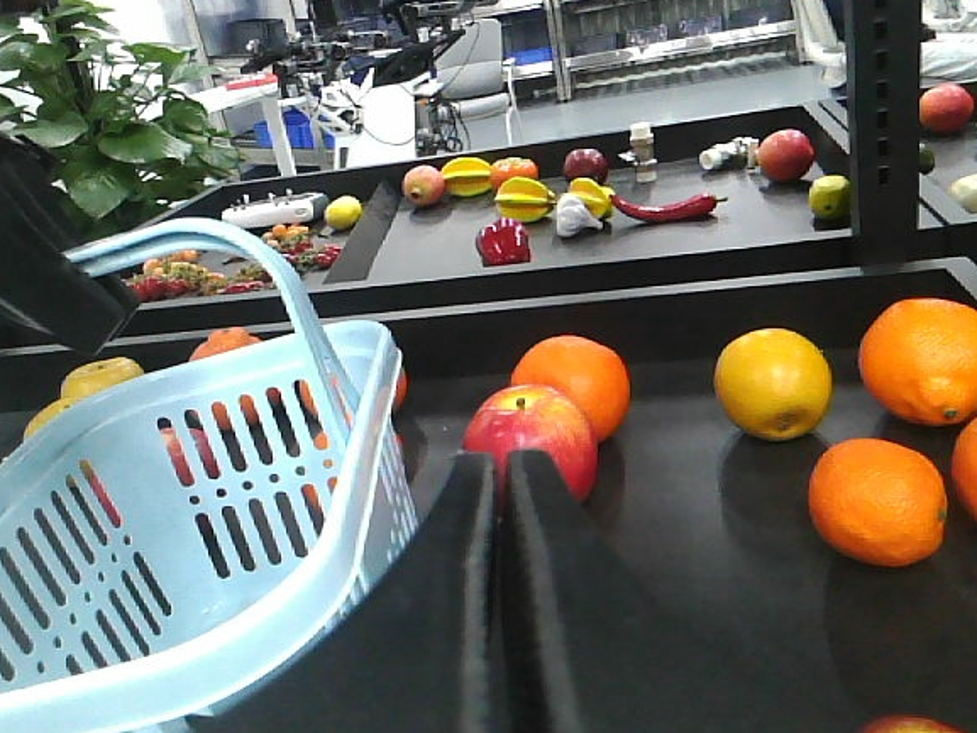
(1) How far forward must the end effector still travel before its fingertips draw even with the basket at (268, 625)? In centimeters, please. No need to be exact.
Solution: 12
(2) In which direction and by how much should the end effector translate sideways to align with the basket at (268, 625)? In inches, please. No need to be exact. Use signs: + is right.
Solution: -3
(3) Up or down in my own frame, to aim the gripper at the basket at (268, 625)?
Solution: down
